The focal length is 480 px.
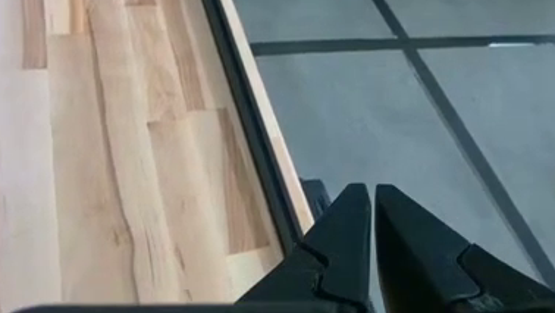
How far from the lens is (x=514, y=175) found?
1767 millimetres

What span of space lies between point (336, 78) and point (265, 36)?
0.34 m

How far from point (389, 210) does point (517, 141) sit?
2.03 m

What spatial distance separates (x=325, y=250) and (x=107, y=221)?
0.41m

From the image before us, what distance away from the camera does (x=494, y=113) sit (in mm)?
1946

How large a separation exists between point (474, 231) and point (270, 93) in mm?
868

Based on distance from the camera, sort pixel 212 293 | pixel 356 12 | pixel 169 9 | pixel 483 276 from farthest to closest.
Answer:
pixel 356 12
pixel 169 9
pixel 212 293
pixel 483 276

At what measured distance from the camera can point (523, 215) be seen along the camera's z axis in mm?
1662

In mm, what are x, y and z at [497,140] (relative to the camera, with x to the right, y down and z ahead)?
(894, -64, 1855)

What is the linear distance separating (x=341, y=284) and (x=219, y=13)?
607mm

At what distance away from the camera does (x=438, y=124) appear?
6.043 feet

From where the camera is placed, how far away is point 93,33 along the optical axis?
0.58 metres

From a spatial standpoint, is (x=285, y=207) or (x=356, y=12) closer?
(x=285, y=207)

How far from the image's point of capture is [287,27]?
199.5cm

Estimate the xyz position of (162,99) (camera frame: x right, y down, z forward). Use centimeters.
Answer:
(-12.5, -6.4, 54.2)

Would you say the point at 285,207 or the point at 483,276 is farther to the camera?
the point at 285,207

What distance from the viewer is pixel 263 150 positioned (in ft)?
1.70

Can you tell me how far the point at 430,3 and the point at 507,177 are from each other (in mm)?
1044

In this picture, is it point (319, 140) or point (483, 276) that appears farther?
point (319, 140)

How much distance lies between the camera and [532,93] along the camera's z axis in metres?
2.08

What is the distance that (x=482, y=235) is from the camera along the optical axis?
1577mm

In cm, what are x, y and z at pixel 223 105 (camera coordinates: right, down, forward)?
(-5.9, -5.9, 55.5)

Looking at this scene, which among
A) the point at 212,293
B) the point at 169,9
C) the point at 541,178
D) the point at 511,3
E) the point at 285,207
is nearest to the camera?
the point at 212,293
